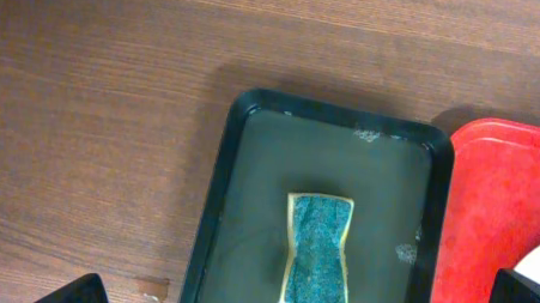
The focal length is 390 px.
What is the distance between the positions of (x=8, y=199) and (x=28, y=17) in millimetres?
184

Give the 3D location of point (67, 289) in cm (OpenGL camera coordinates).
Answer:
(-4.3, -2.9, -8.6)

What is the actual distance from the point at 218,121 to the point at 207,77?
0.046 metres

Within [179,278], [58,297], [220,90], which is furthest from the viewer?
[220,90]

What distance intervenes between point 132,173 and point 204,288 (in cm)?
12.4

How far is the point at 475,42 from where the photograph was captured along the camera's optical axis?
0.364 m

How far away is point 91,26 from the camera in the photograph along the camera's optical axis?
40.4cm

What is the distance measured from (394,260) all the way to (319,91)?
0.168m

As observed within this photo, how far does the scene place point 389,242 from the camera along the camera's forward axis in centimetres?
33.0

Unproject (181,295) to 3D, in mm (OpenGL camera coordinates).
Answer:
(-67, -111, -304)

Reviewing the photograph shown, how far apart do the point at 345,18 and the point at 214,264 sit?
26.3 cm

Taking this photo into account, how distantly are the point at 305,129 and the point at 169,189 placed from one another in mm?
136

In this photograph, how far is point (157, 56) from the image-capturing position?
391mm

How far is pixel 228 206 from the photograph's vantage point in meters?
0.349

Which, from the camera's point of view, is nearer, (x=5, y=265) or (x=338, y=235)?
(x=338, y=235)

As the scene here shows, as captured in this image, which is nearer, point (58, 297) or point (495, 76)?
point (58, 297)

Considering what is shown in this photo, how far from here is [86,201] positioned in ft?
1.207

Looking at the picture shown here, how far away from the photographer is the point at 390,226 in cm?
33.2

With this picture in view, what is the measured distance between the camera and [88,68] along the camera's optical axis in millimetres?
395

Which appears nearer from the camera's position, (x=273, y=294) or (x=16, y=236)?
(x=273, y=294)

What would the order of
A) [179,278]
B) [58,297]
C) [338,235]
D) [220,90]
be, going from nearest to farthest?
[58,297]
[338,235]
[179,278]
[220,90]

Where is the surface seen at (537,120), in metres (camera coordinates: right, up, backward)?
(0.251, 0.029, -0.344)

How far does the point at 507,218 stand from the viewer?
12.87 inches
